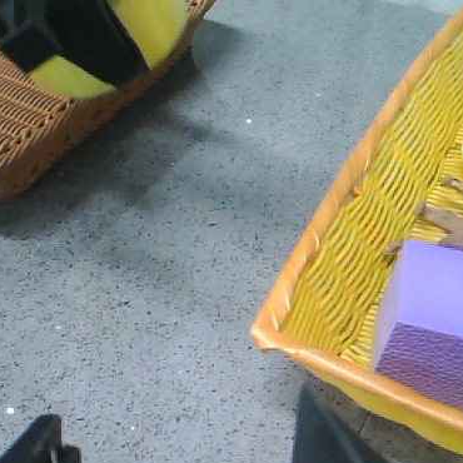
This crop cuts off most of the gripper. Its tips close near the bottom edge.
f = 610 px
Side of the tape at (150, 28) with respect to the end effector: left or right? Left.
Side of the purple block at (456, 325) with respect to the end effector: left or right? Right.
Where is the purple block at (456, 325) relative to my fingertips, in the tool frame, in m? 0.129m to the right, 0.048m down and 0.167m forward.
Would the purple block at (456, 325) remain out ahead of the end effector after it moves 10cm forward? Yes.
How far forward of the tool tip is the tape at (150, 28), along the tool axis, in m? 0.263m.
